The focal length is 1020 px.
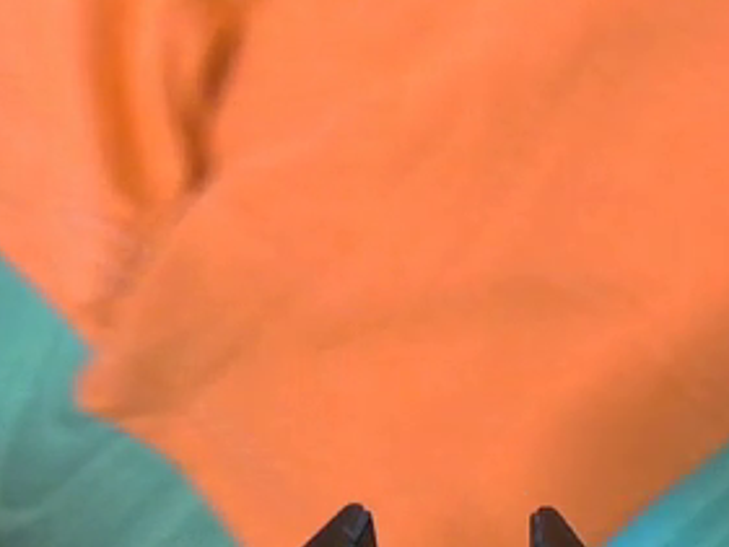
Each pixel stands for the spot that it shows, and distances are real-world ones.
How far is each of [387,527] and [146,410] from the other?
0.066 m

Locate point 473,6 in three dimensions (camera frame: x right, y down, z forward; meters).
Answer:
(0.021, -0.050, 0.197)

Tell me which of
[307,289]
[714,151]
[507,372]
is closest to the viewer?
[714,151]

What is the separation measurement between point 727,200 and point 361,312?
7.7 centimetres

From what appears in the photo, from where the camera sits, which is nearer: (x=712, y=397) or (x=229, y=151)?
(x=712, y=397)

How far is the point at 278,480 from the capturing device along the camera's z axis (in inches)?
8.92

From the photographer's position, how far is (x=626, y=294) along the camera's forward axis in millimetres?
186

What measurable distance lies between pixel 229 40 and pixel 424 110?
47mm

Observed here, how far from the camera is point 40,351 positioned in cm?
26.3

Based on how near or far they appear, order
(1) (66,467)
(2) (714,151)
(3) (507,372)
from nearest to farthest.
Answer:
1. (2) (714,151)
2. (3) (507,372)
3. (1) (66,467)

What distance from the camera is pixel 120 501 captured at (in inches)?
10.02

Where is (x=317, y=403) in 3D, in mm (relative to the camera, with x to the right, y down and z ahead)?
(-10, 28, 221)

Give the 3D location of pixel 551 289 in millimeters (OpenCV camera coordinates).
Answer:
(36, 3, 193)

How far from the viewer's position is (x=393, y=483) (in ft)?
0.700

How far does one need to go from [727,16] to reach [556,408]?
0.077 meters

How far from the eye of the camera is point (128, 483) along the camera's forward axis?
0.829ft

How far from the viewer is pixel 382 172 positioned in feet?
0.685

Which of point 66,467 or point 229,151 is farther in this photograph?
point 66,467

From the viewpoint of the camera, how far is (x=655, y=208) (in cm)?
18.3

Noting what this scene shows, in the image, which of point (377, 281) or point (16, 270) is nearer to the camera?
point (377, 281)

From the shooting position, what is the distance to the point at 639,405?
7.34 inches

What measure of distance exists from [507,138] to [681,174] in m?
0.034

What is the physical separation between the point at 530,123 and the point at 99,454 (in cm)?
13.6
